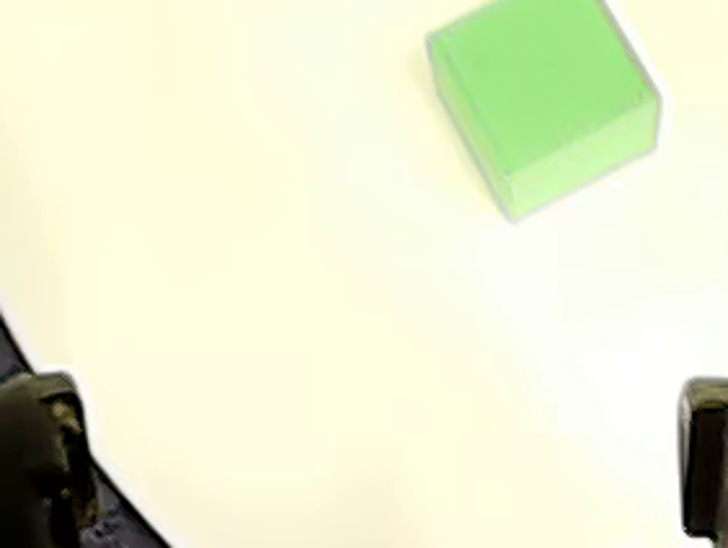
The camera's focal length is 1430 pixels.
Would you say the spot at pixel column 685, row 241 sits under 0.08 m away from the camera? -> no
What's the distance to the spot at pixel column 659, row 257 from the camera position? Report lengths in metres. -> 0.19 m
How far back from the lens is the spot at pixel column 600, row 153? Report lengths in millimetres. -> 180 mm
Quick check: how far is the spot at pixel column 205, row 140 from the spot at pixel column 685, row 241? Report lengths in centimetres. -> 7 cm
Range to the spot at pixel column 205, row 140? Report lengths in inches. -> 8 in
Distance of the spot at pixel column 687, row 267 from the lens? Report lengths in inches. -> 7 in
